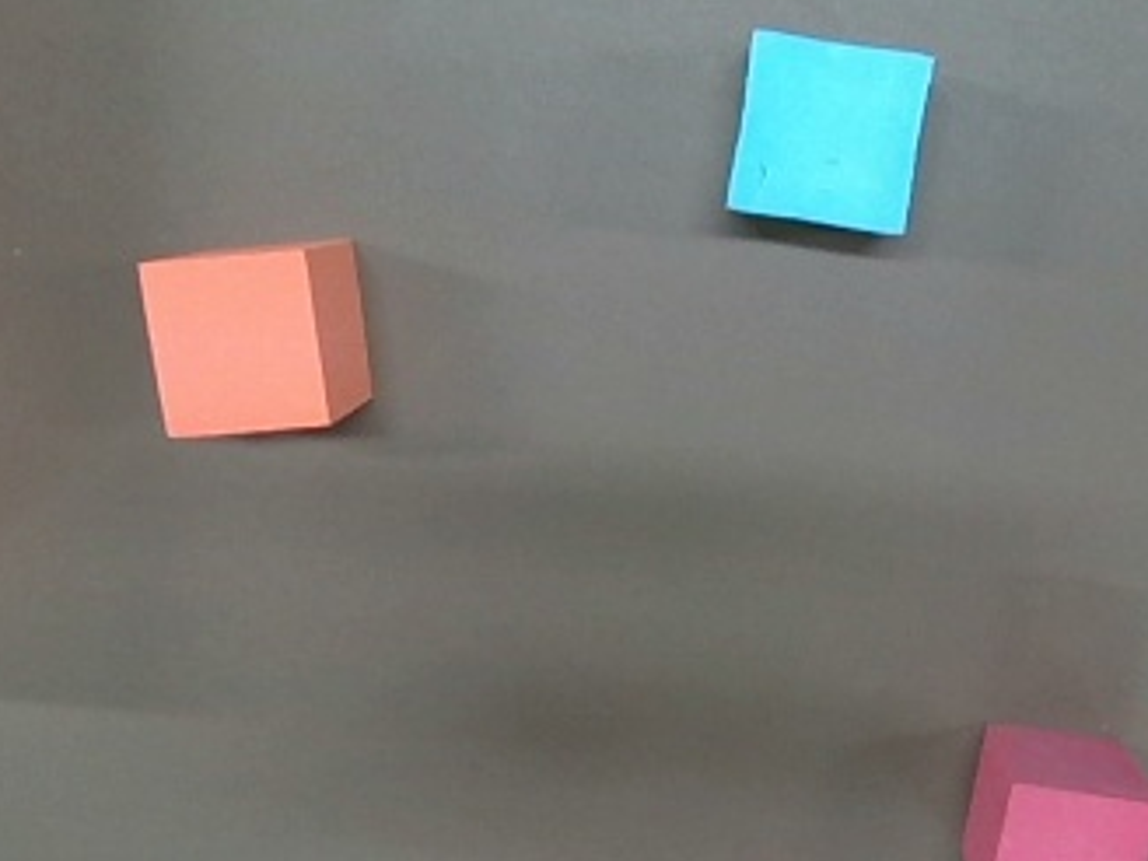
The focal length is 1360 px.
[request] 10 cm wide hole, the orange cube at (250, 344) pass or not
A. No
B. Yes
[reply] B
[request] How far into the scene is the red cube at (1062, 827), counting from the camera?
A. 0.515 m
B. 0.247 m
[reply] A
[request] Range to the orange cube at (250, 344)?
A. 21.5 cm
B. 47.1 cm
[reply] B
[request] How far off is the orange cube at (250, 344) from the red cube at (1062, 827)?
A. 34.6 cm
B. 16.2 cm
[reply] A
